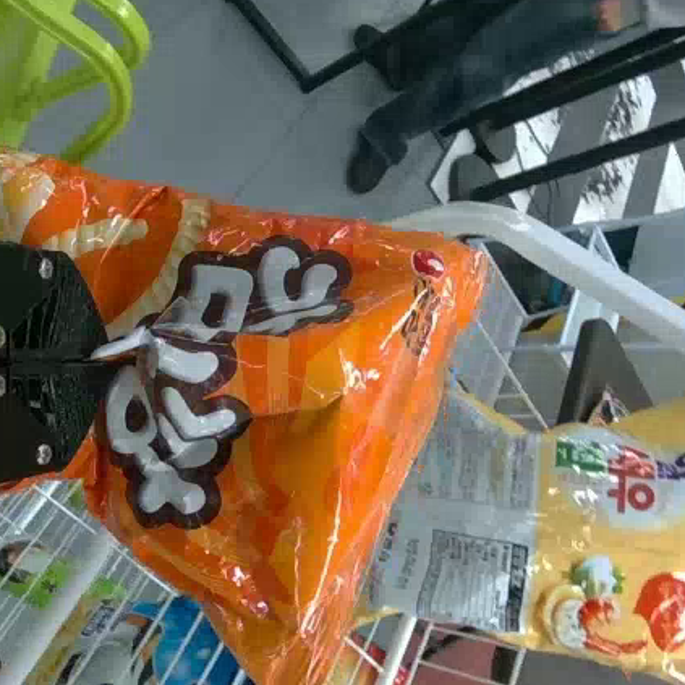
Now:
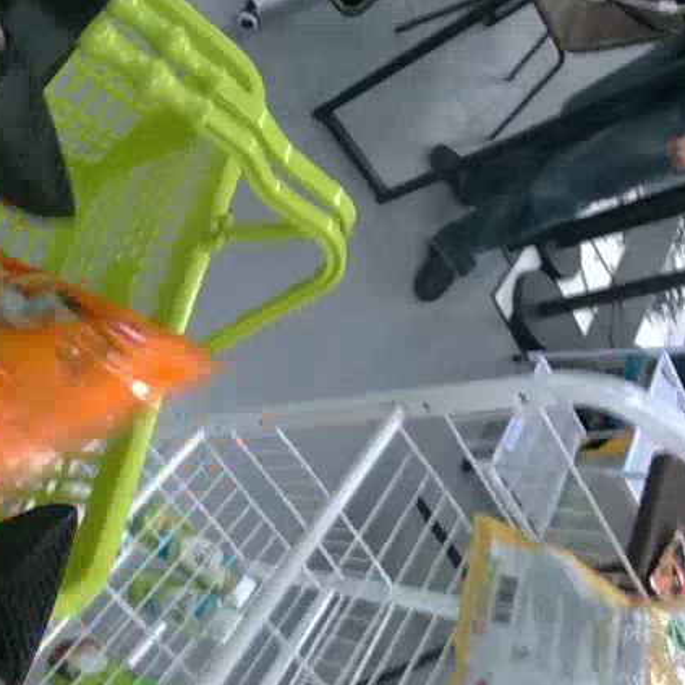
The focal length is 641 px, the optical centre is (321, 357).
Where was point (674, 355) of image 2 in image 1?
[608, 230]
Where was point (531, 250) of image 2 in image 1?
[465, 134]
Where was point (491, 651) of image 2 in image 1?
[399, 492]
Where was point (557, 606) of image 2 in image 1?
[456, 440]
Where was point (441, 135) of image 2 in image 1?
[363, 13]
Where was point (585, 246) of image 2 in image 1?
[520, 127]
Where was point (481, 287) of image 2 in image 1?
[416, 175]
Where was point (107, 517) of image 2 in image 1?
out of view
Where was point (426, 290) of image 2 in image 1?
[359, 182]
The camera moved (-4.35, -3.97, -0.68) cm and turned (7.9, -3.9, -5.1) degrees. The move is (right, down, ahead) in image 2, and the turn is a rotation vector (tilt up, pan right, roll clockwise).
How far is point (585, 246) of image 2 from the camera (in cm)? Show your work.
In image 1: (520, 127)
Lens distortion: small
Corrected for the turn = (520, 127) rotated by (-7.9, 3.9, 5.1) degrees = (576, 238)
Parallax in x = 576 - 585 = -9 px, too small to triangulate
Estimated depth ≈ 284.3 cm
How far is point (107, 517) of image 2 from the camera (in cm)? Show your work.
In image 1: out of view, so can't triangulate
Estimated depth ≈ 32.5 cm
